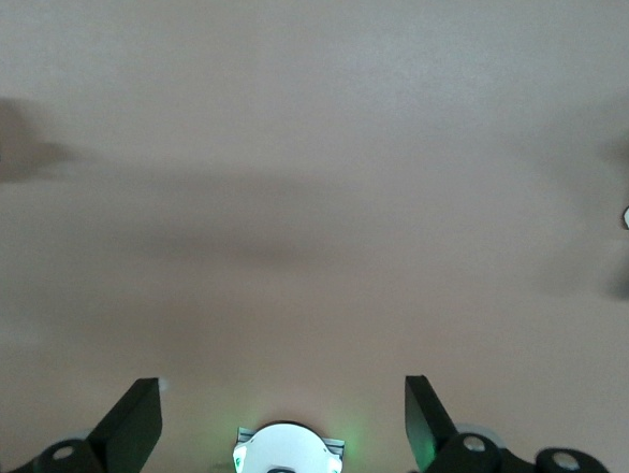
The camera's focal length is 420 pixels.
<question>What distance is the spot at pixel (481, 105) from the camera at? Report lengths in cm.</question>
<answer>The camera is 54.8 centimeters from the spot at pixel (481, 105).</answer>
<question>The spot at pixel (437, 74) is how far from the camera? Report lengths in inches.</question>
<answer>The spot at pixel (437, 74) sits about 21.3 inches away.</answer>
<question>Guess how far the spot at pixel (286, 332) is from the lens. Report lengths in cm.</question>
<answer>Looks like 66.3 centimeters.</answer>
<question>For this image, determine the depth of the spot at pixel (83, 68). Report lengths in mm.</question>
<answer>That's 568 millimeters.</answer>
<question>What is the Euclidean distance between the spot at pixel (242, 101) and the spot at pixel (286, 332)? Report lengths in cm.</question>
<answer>Estimated: 35.6 centimeters.</answer>
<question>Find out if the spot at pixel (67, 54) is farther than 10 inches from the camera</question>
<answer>yes</answer>
